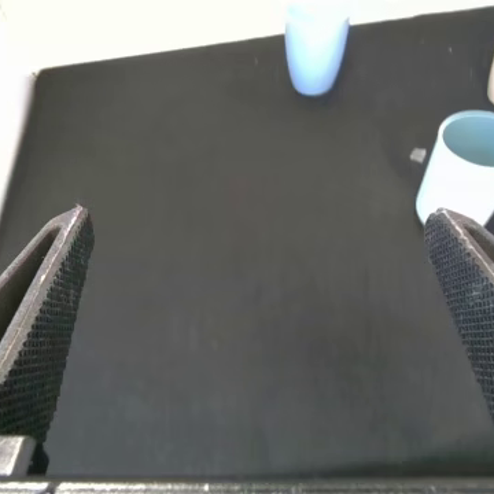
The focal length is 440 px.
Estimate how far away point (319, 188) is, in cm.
47.8
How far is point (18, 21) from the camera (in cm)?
62.7
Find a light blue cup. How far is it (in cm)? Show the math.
Pixel: (314, 45)
Opposite edges: (286, 48), (345, 48)
Span in pixels = 345 - 286 = 59 px
Real span ≈ 6.9 cm
Depth = focal length × real span / span in pixels = 440 × 6.9 / 59 = 51.5 cm
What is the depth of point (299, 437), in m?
0.33
